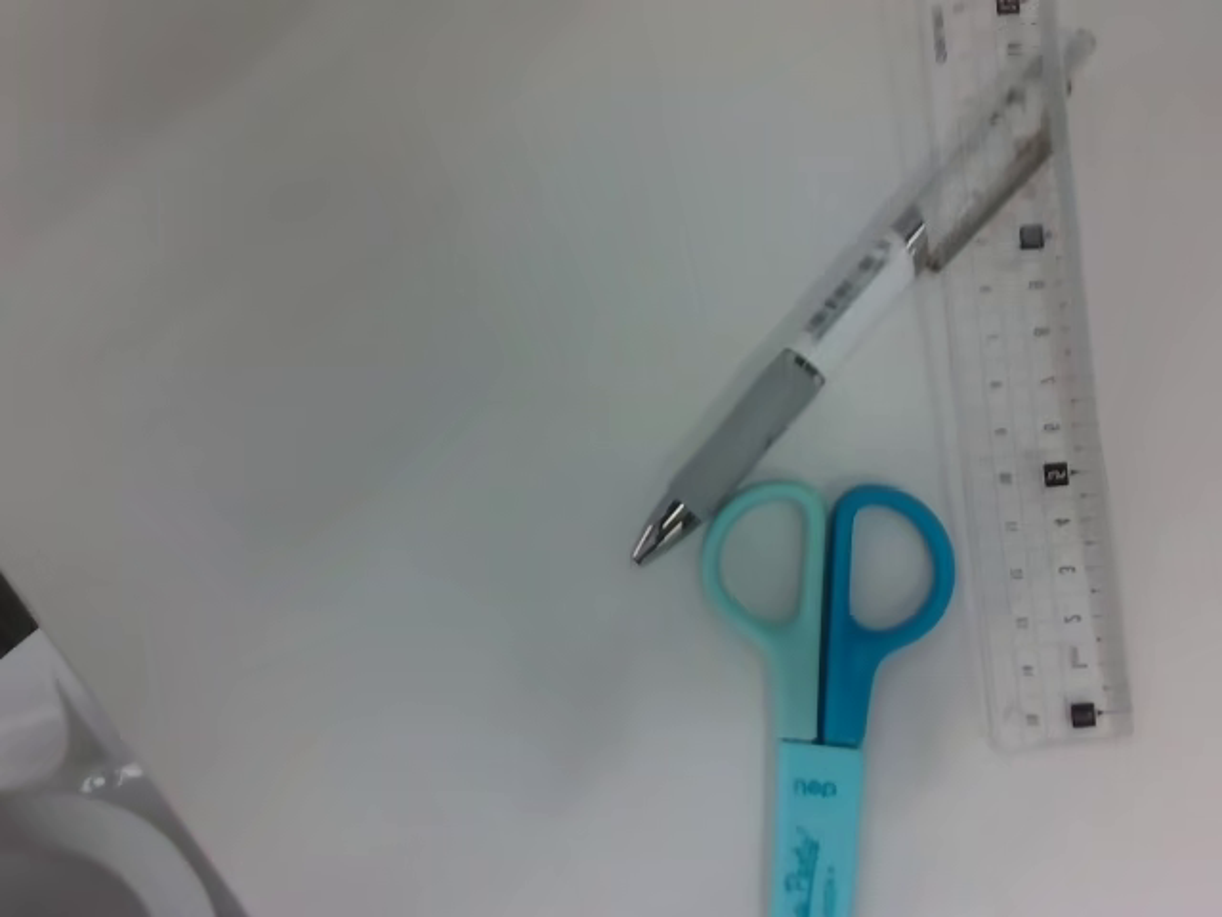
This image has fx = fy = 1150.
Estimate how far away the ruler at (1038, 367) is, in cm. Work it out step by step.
Physical span ≈ 2.9 cm
Edges: (952, 377), (1089, 362)
Apparent span = √((1089 − 952)² + (377 − 362)²) = 138 px
Depth = focal length × physical span ÷ apparent span = 1150 × 2.9 ÷ 138 = 24.2 cm
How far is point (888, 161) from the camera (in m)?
0.26
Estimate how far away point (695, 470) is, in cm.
25.0
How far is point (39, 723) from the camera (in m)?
0.26
